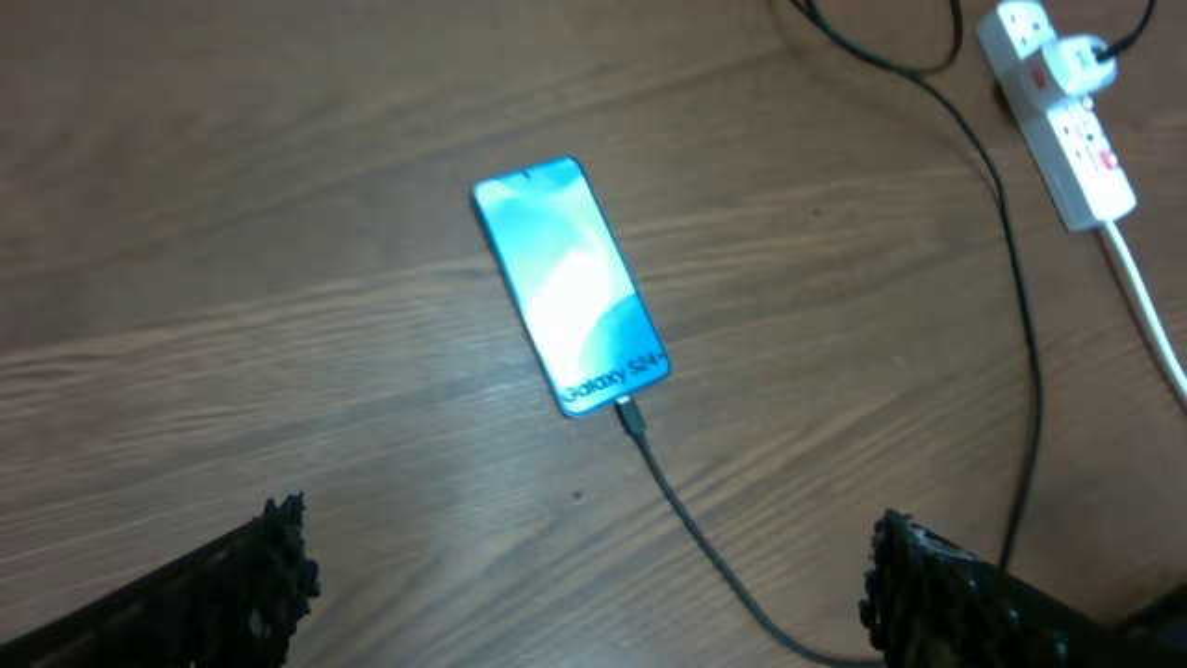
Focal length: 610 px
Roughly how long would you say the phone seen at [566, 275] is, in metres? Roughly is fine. Roughly 0.16 m.
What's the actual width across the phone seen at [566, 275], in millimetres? 73 mm, roughly.
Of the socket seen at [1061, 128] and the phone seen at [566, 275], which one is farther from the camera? Farther: the socket
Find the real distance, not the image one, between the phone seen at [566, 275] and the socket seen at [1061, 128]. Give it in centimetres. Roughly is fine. Straight line: 45 cm.
